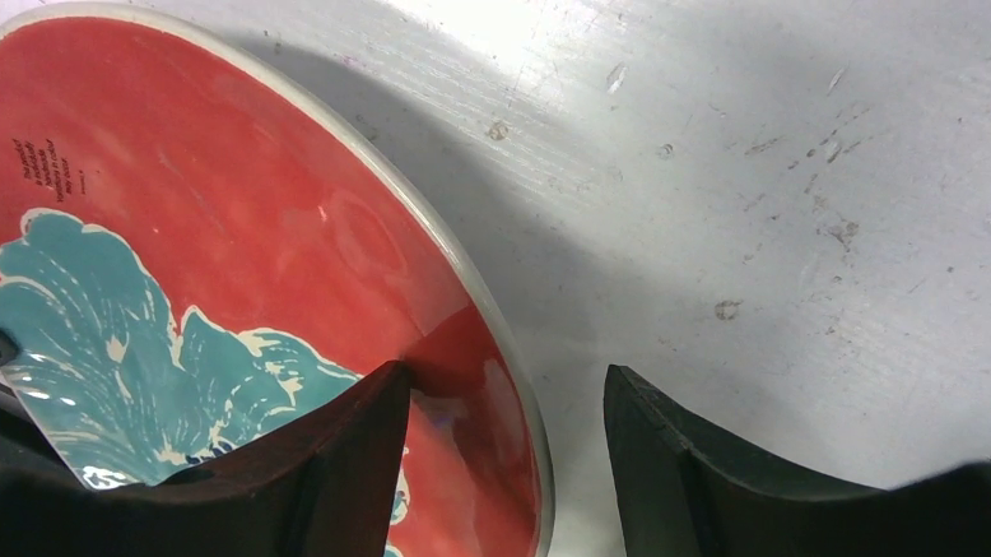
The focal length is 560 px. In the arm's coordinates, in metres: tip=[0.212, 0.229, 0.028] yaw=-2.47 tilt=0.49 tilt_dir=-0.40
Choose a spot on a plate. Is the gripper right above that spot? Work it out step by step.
Plate: pixel (236, 255)
Spot straight below the gripper: (505, 372)
Error right in the picture ~ -0.081 m
Error up in the picture ~ 0.025 m
Picture right, in the arm's axes = (cos(yaw), sin(yaw)) = (cos(-2.47), sin(-2.47)) = (-0.783, -0.622)
Picture up, in the arm's axes = (-sin(yaw), cos(yaw)) = (0.622, -0.783)
Move = error right * picture right + error up * picture up = -0.081 * (-0.783, -0.622) + 0.025 * (0.622, -0.783) = (0.079, 0.031) m
New position = tip + move = (0.212, 0.229) + (0.079, 0.031) = (0.291, 0.260) m
Distance to move = sqrt(0.079**2 + 0.031**2) = 0.085 m
Lined up (within 0.02 m)? 0.085 >= 0.02, so no
